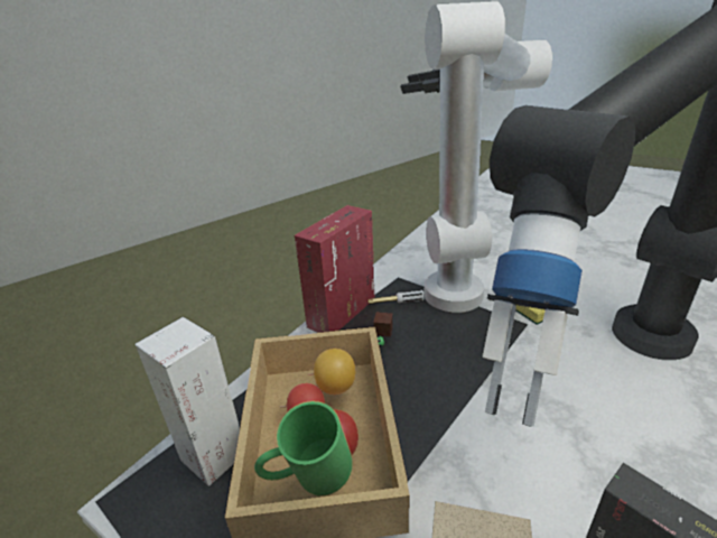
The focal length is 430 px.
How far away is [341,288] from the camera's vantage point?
0.82m

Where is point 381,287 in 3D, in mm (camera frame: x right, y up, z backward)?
(52, -42, -986)

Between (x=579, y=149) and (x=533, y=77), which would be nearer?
(x=579, y=149)

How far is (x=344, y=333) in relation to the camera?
0.72 m

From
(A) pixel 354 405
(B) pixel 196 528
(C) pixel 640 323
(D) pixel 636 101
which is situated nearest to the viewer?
(D) pixel 636 101

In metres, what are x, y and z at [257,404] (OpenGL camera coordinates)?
(-0.149, -0.198, -0.637)

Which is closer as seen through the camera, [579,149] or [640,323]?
[579,149]

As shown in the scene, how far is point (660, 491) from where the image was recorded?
1.194ft

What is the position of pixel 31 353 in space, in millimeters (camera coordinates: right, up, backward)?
(-1514, -392, -2013)

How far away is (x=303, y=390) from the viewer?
24.92 inches

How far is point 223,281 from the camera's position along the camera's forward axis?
2.49 m

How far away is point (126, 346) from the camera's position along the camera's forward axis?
6.635ft

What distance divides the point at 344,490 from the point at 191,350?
26.8 cm

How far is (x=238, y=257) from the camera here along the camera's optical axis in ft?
9.00

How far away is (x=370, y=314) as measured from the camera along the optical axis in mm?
894

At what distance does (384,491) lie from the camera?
0.48 metres

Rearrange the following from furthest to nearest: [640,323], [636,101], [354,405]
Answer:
1. [640,323]
2. [354,405]
3. [636,101]

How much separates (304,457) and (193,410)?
5.81 inches

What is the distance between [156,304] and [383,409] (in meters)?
2.06

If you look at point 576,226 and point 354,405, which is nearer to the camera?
point 576,226

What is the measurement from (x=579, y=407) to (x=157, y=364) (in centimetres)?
60.2

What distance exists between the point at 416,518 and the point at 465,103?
0.63 meters

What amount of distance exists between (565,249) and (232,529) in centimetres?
45.7
